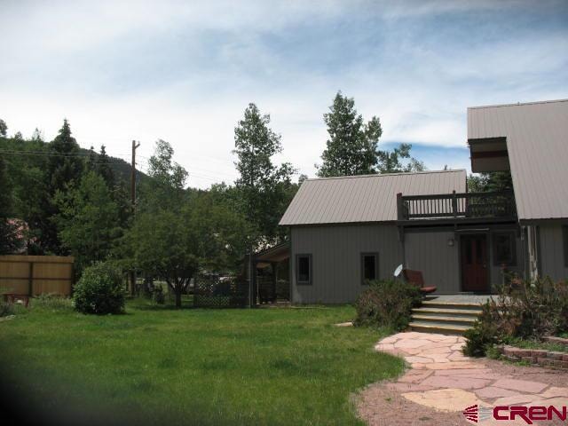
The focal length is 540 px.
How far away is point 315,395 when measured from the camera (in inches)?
244

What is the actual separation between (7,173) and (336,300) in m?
24.9

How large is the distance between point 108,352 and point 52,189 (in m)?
32.6

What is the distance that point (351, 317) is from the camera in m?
15.4

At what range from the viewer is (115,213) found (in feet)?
101

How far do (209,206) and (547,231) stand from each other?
13.7 m

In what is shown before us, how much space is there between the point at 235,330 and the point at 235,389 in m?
6.23

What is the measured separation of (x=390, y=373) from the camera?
24.3 feet

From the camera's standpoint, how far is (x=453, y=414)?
17.5 feet

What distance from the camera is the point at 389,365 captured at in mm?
7965

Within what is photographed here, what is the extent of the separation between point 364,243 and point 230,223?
5.73 meters

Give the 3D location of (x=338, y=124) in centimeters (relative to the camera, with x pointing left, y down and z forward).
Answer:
(-389, -629, 3875)

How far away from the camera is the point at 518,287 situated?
9312mm

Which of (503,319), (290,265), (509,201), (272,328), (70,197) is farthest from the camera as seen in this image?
(70,197)

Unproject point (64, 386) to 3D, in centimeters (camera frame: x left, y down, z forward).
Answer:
(256, 202, 634)

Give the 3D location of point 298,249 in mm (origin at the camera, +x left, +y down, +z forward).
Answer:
(-631, 1586, 23438)

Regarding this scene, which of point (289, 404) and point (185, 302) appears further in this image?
point (185, 302)

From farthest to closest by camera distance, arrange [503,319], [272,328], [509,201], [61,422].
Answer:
[509,201], [272,328], [503,319], [61,422]

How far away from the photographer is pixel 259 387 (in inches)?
259

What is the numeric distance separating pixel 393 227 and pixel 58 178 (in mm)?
26220

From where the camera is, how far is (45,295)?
62.4 ft

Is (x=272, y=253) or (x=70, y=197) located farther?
(x=70, y=197)
